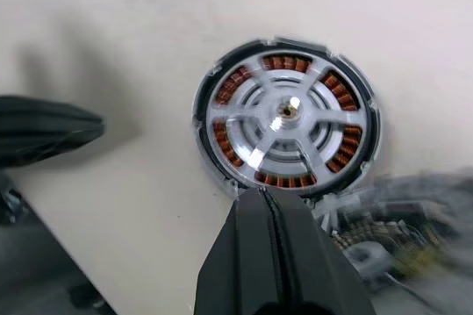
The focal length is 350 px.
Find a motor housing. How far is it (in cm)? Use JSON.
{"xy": [232, 90], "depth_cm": 18.8}
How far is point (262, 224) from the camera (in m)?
0.074
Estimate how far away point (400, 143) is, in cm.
18.6
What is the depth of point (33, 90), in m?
0.208
